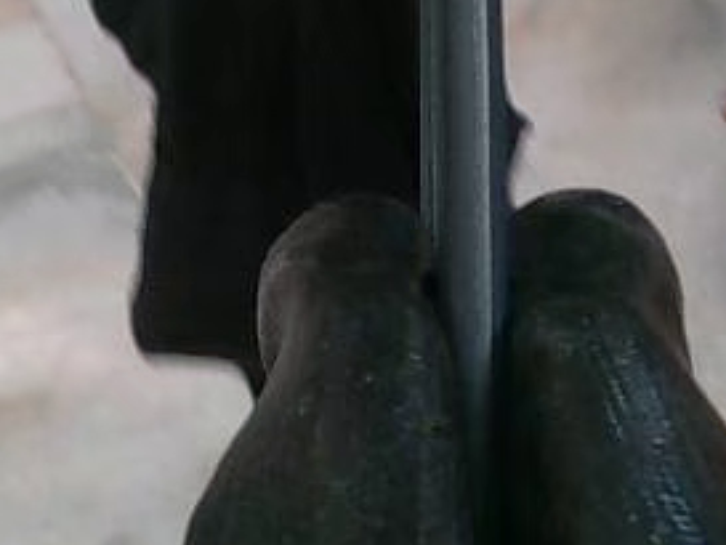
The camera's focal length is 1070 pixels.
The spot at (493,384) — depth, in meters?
0.073 meters from the camera.

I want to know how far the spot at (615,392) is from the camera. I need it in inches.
Looks like 2.6 inches.

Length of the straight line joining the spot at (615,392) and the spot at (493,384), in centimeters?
approx 1.0 centimeters

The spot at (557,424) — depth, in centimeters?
About 6.5 centimeters.

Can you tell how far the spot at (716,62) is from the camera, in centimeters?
I'd estimate 100.9 centimeters.

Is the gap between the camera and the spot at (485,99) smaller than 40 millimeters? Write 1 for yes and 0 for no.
0

